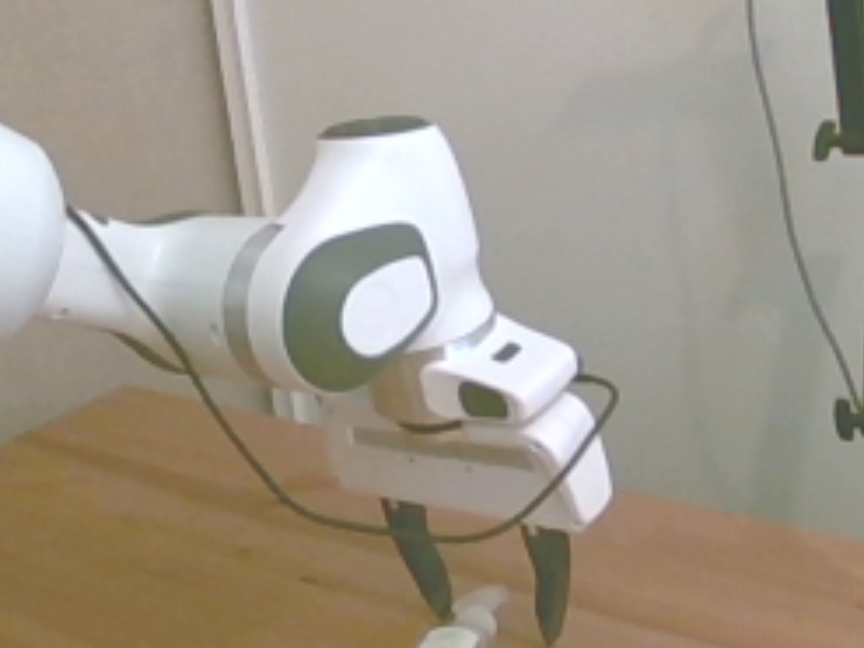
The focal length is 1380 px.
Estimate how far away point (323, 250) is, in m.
0.722
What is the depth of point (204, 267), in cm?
76.4
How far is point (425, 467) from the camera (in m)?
0.866
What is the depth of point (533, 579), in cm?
85.4
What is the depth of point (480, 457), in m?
0.834
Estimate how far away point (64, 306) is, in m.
0.738
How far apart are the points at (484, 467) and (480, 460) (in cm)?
0.5
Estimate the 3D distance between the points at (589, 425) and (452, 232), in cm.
13.9
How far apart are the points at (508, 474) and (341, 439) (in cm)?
13.1
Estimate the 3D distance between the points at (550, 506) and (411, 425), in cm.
9.6
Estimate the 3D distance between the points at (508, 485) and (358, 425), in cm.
11.6
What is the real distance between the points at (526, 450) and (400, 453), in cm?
9.8
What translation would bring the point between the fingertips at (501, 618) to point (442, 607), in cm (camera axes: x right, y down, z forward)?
-3.7, -0.2, 1.9
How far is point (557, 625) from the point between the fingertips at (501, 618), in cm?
4.9
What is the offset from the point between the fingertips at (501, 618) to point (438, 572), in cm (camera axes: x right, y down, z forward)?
-4.0, -2.6, 1.6
